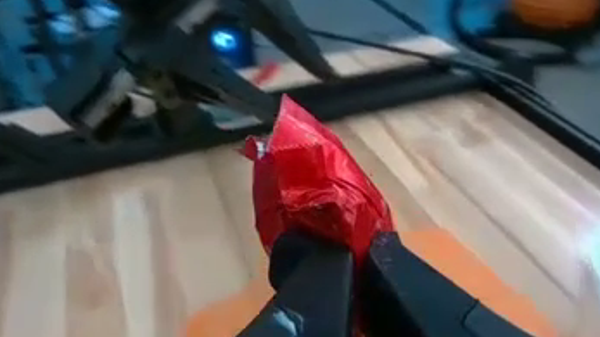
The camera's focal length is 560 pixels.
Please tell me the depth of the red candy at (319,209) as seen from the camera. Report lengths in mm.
100mm
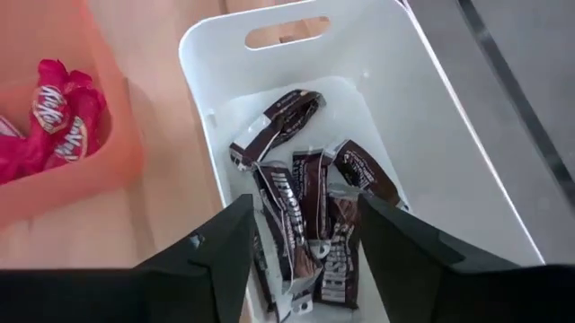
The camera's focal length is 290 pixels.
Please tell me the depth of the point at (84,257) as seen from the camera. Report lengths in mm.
190mm
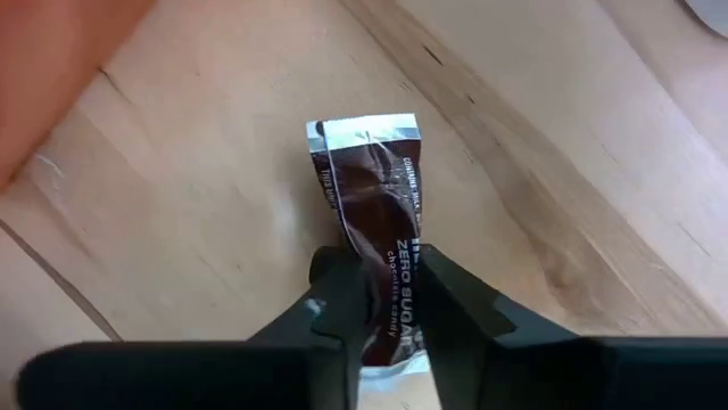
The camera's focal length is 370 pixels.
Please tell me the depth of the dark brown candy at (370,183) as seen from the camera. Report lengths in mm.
92mm
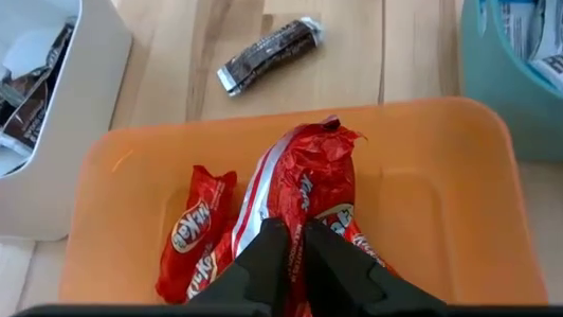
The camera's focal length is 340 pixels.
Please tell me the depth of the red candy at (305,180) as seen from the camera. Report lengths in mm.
114mm
